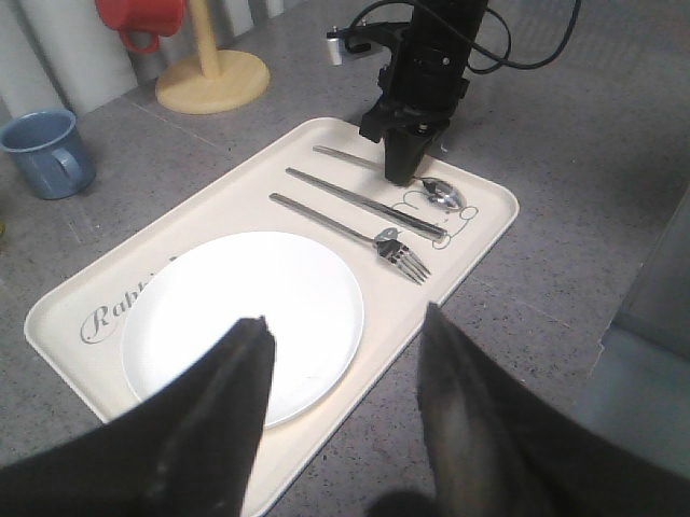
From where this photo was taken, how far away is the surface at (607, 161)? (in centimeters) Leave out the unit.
54.5
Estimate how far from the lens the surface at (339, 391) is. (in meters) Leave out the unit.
0.376
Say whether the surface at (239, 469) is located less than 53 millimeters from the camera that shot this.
nope
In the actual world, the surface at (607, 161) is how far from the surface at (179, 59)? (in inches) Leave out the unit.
22.5
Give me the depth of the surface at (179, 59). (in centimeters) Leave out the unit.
75.3
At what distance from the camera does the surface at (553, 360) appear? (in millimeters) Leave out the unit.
388
